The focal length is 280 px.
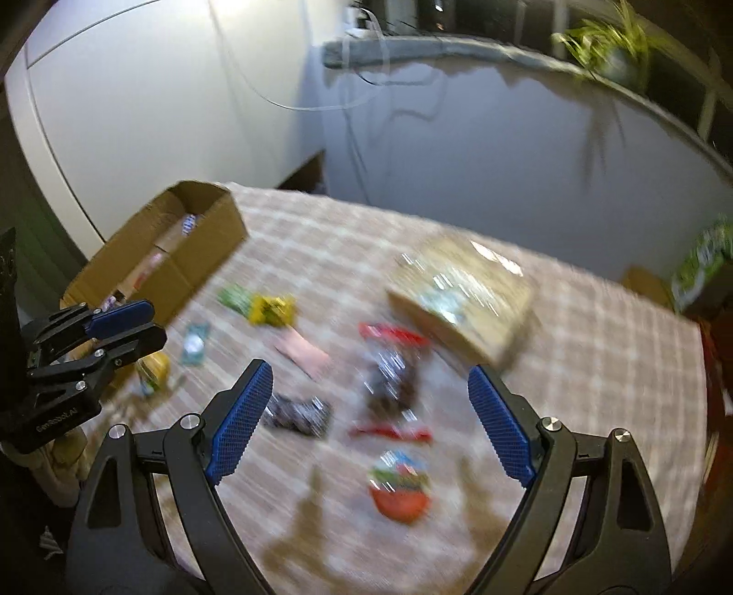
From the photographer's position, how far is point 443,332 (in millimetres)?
202

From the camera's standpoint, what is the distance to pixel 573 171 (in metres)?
0.484

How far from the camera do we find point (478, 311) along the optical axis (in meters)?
0.193

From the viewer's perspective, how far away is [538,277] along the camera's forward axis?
0.812 ft

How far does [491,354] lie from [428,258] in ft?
0.303

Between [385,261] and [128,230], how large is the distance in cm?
36.5

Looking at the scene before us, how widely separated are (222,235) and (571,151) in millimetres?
686

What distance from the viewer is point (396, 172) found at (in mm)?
728

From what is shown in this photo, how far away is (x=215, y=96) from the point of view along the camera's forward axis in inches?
14.79

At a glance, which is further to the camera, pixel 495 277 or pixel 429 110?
pixel 429 110

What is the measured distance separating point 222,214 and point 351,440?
0.255 m

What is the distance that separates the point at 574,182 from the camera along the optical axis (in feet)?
1.644

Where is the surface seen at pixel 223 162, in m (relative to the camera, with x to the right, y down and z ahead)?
(-0.287, -0.252, 0.467)

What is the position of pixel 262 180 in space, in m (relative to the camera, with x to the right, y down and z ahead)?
(-0.245, -0.253, 0.589)

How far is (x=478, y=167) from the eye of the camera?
60.7 centimetres

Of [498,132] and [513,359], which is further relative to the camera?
[498,132]

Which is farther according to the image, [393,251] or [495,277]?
[393,251]
